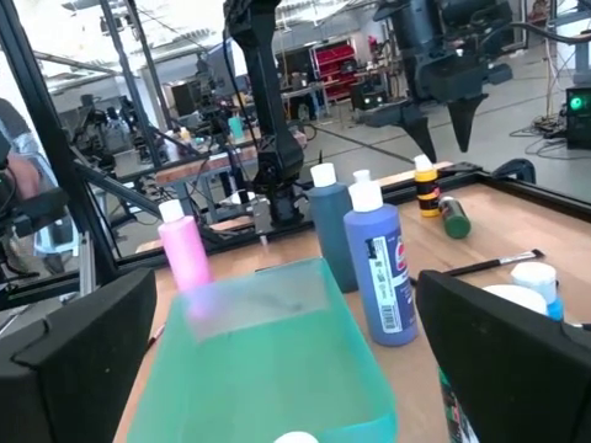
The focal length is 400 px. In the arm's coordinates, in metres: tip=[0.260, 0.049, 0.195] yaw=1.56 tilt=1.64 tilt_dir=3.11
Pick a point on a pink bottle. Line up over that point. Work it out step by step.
Pink bottle: pixel (184, 244)
Going straight down, the gripper lands: below the image
Offset right in the image ~ -0.133 m
Offset up in the image ~ 0.382 m
Image right, in the arm's axes = (cos(yaw), sin(yaw)) = (cos(1.56), sin(1.56)) = (0.011, 1.000)
Image up, in the arm's axes = (-sin(yaw), cos(yaw)) = (-1.000, 0.011)
Move = offset right * image right + offset up * image up = -0.133 * (0.011, 1.000) + 0.382 * (-1.000, 0.011) = (-0.383, -0.129) m
New position = tip + move = (0.260, 0.049) + (-0.383, -0.129) = (-0.123, -0.080) m
Length of the move = sqrt((-0.383)**2 + (-0.129)**2) = 0.404 m
Already lined up (within 0.02 m)? 0.404 >= 0.02, so no
